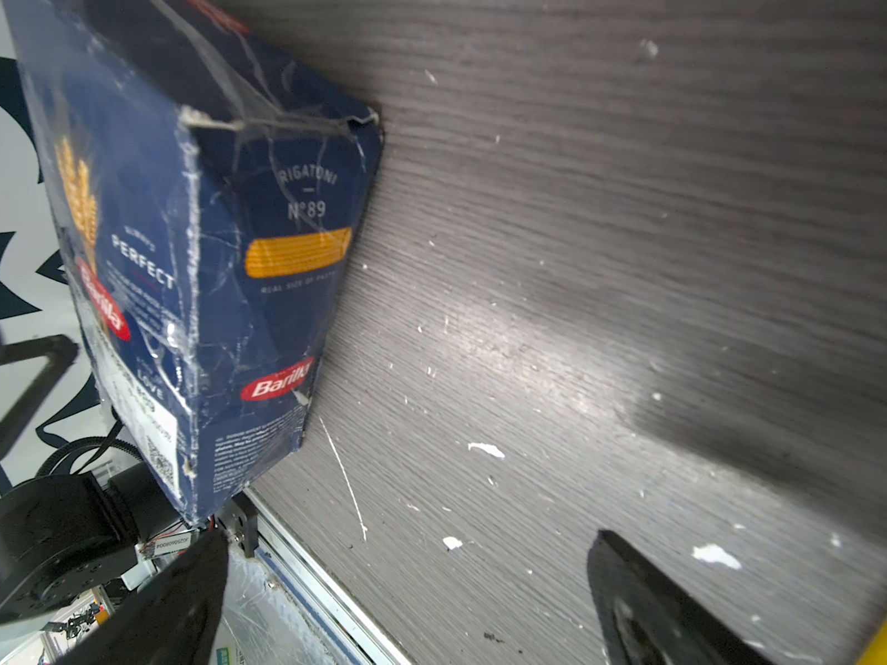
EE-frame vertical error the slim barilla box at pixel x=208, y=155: up by 3 inches
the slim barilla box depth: 4 inches
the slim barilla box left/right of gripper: left
